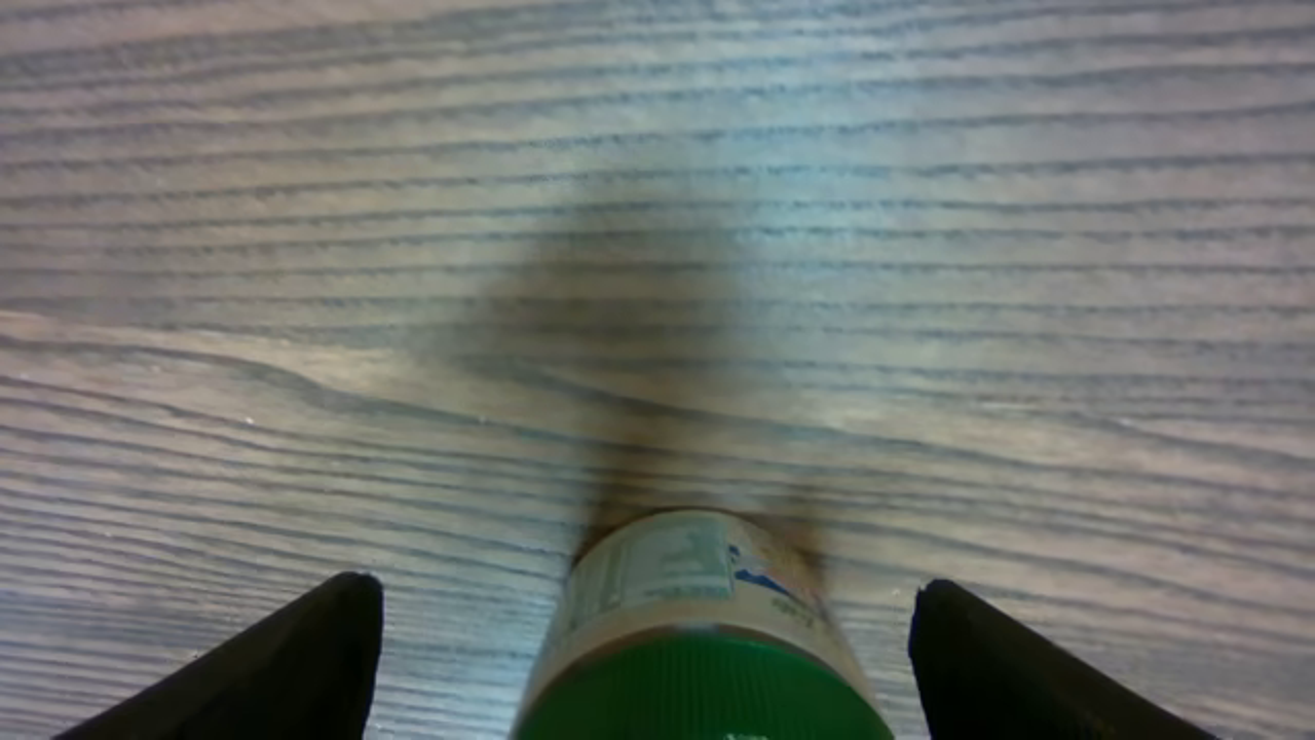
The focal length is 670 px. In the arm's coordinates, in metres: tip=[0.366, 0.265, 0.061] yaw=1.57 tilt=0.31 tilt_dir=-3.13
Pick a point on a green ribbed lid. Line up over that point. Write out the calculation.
Green ribbed lid: pixel (695, 685)
Spot straight below the gripper: (654, 481)
Offset right in the picture: about 0.006 m
Offset up in the picture: about -0.009 m
Picture right, in the arm's axes = (cos(yaw), sin(yaw)) = (cos(1.57), sin(1.57)) = (0.001, 1.000)
Picture up, in the arm's axes = (-sin(yaw), cos(yaw)) = (-1.000, 0.001)
Move = offset right * picture right + offset up * picture up = 0.006 * (0.001, 1.000) + (-0.009) * (-1.000, 0.001) = (0.009, 0.006) m
Target = tip + move = (0.366, 0.265) + (0.009, 0.006) = (0.375, 0.271) m
Distance to move = sqrt(0.009^2 + 0.006^2) = 0.011 m
Lined up already (within 0.02 m)? 0.011 < 0.02, so yes
